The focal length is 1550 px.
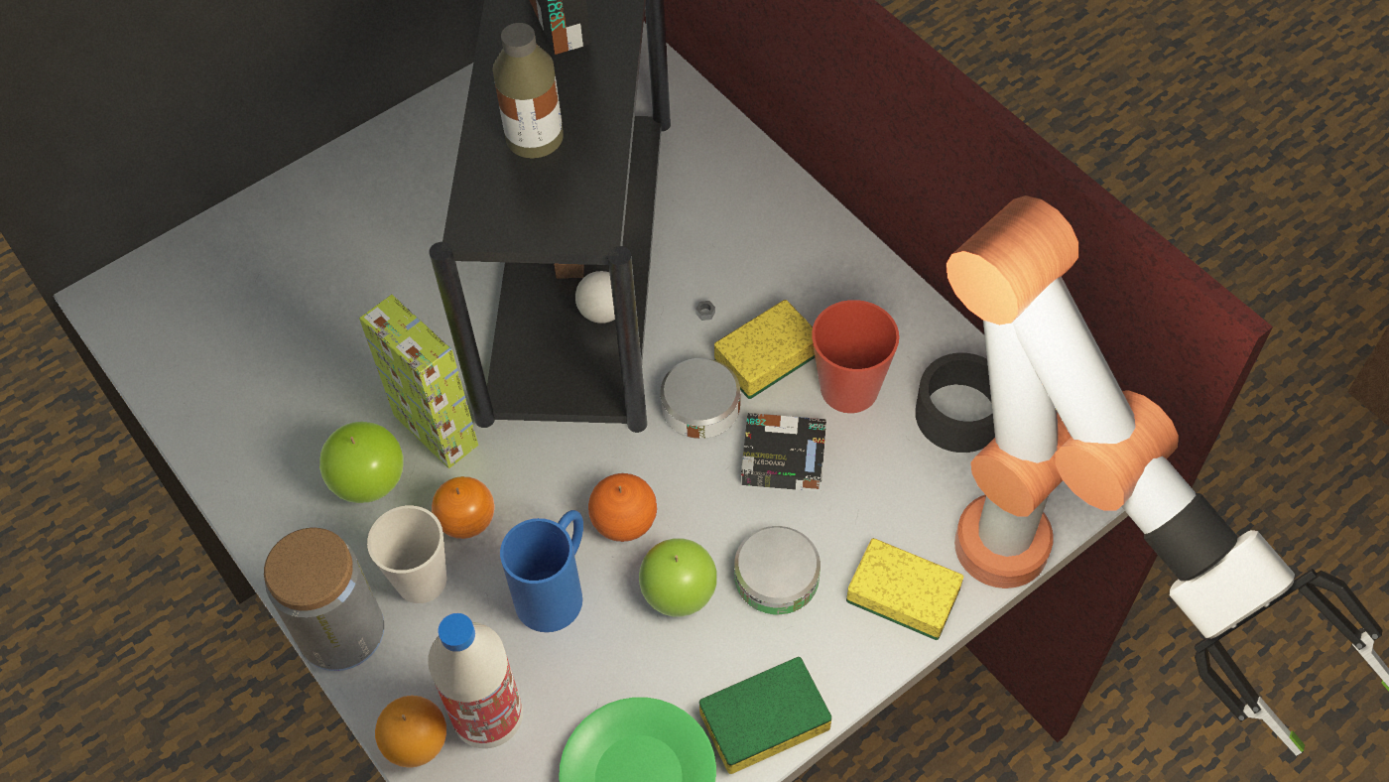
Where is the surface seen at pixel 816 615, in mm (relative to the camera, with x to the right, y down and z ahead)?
(120, 222, 1532)

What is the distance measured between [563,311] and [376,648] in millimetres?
431

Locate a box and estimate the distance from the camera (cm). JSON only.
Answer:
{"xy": [783, 452], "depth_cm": 160.4}

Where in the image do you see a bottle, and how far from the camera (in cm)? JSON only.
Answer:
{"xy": [527, 93], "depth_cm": 140.3}

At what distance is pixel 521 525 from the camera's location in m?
1.470

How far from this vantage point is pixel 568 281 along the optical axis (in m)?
1.744

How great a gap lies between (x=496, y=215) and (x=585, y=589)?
0.387 meters

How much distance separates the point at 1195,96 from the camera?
2988 mm

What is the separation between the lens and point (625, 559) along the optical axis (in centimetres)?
157.1

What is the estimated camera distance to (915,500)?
5.247 feet

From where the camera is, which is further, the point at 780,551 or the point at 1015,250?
the point at 780,551

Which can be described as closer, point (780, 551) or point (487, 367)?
point (780, 551)

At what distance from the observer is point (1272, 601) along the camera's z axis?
130.5 cm

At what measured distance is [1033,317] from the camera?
1.238 meters

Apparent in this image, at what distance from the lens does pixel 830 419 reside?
1.655 meters

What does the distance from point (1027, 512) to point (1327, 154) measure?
6.004 feet

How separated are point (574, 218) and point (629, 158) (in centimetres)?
9.1

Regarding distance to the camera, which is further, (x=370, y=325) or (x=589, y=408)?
(x=589, y=408)

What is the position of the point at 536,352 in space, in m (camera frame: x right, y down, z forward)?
(-0.173, -0.042, 1.693)
